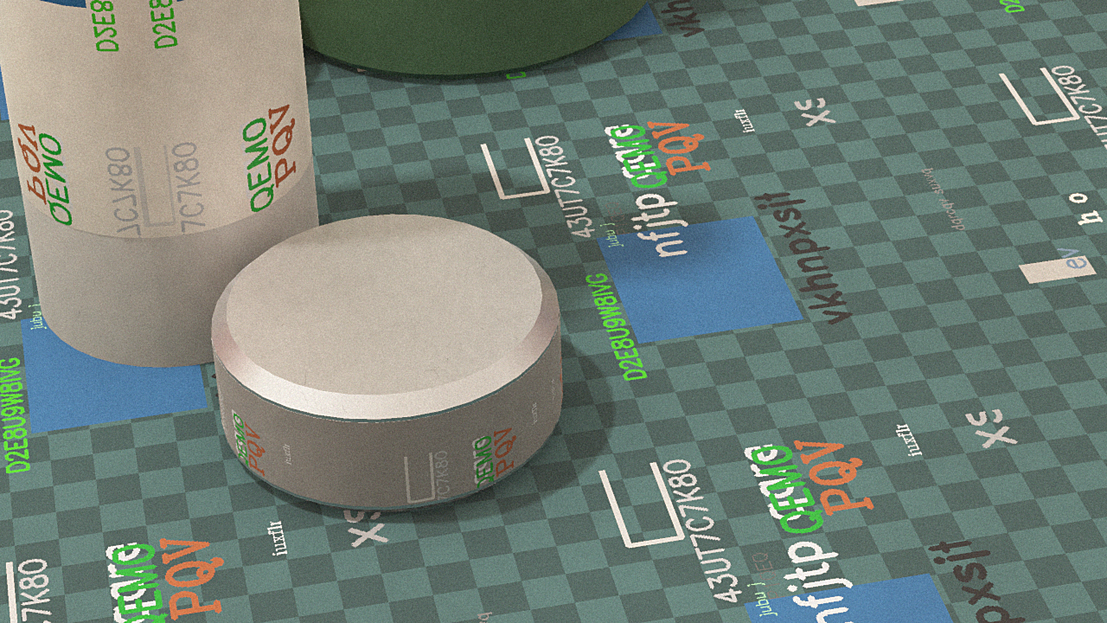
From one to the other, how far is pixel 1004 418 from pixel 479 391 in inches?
5.30

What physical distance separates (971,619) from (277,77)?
21.6cm

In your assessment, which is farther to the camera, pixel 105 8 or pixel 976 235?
pixel 976 235

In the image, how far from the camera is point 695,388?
0.72m

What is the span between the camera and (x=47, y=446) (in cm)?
70.8

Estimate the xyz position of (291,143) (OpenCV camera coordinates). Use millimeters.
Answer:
(-66, -43, 721)

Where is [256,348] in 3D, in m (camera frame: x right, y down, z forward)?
(-0.071, 0.009, 0.679)

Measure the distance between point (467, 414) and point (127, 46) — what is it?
0.12 meters

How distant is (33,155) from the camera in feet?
2.33

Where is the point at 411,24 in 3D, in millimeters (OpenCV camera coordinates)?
(-42, -84, 835)

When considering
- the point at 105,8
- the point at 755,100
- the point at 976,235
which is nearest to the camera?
the point at 105,8

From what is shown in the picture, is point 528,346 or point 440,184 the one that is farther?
point 440,184

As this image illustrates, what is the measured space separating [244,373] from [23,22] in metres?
0.10

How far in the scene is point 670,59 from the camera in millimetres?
855

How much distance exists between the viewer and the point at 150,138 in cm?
69.4

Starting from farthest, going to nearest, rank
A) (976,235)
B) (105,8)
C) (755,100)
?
(755,100) > (976,235) > (105,8)

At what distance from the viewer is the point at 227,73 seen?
69.2 cm

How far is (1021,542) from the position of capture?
2.184 feet

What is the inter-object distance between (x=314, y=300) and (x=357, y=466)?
4.8cm

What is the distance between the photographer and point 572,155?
2.664 ft

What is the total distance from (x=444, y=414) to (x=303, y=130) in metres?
0.10

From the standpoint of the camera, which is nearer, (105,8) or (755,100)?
(105,8)

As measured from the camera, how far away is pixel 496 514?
2.232 ft
